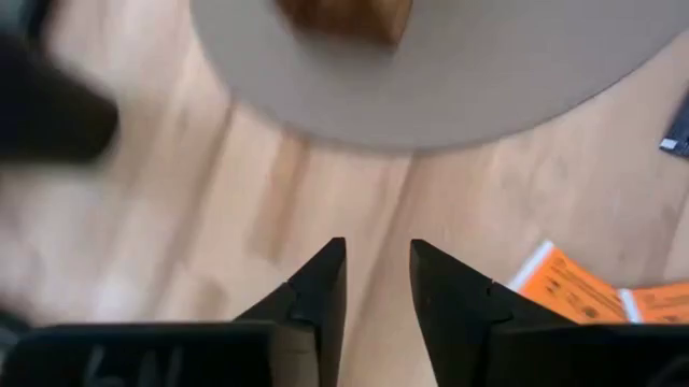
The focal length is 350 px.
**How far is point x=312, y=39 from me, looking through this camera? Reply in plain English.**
Relative to the camera, point x=312, y=39 sits at a depth of 24.6 centimeters.

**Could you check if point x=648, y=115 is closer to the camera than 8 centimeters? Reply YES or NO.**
NO.

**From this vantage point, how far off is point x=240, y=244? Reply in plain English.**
Point x=240, y=244 lies at roughly 24.5 centimeters from the camera.

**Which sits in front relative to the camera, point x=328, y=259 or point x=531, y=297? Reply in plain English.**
Of point x=328, y=259 and point x=531, y=297, the camera is closer to point x=328, y=259.

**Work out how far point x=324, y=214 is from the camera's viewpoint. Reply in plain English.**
As far as I can tell, point x=324, y=214 is 23.0 centimeters from the camera.

